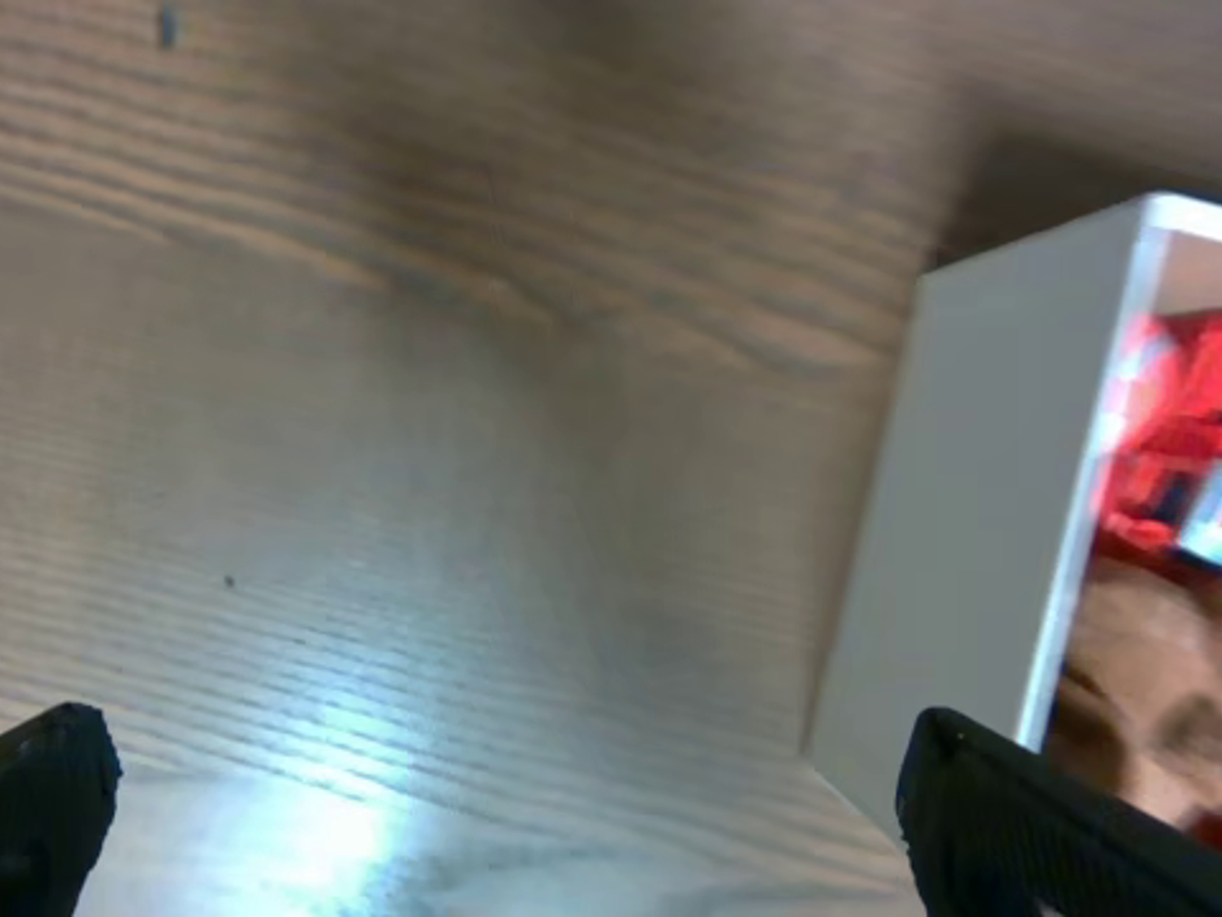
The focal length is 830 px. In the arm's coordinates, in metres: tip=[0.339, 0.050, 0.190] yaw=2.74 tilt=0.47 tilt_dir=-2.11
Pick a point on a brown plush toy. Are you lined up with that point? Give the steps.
Brown plush toy: at (1169, 714)
Going straight down, the gripper lands at: (450, 560)
Error right in the picture ~ 0.196 m
Error up in the picture ~ -0.033 m
Picture right, in the arm's axes = (cos(yaw), sin(yaw)) = (cos(2.74), sin(2.74)) = (-0.920, 0.391)
Picture up, in the arm's axes = (-sin(yaw), cos(yaw)) = (-0.391, -0.920)
Move = error right * picture right + error up * picture up = 0.196 * (-0.920, 0.391) + (-0.033) * (-0.391, -0.920) = (-0.167, 0.107) m
Target = tip + move = (0.339, 0.050) + (-0.167, 0.107) = (0.172, 0.157) m
Length of the move = sqrt((-0.167)**2 + 0.107**2) = 0.198 m
Lined up (within 0.02 m)? 0.198 >= 0.02, so no
